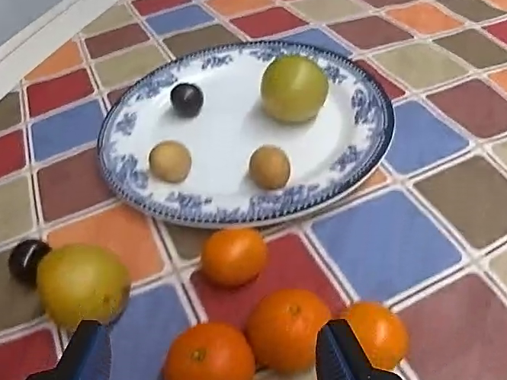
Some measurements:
The vertical direction in the picture that takes the yellow pear to the dark plum is up.
The position of the dark plum located at [185, 100], relative to the blue-rimmed white plate located at [365, 129] in the camera's left/right, up/down and forward/back directions, is 13 cm left, 3 cm up and 4 cm forward.
the on-screen vertical direction for getting the yellow pear to the green apple is up
depth from camera, the dark plum vs the yellow pear: farther
